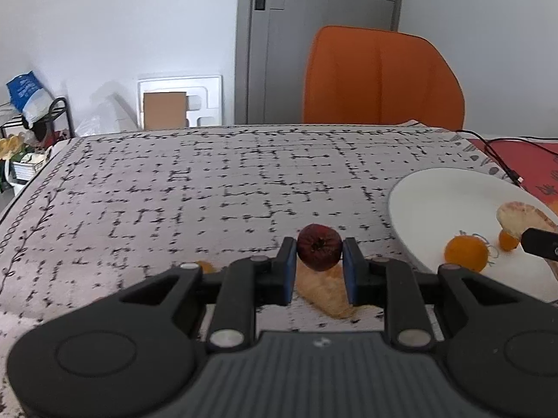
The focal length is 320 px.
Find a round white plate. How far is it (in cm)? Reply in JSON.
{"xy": [435, 205], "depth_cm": 32.2}
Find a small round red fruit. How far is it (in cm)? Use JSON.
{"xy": [318, 245], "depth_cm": 14.1}
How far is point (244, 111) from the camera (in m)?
1.681
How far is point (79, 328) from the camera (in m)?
0.050
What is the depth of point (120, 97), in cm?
145.0
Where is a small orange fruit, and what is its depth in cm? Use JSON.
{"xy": [468, 251], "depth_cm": 23.9}
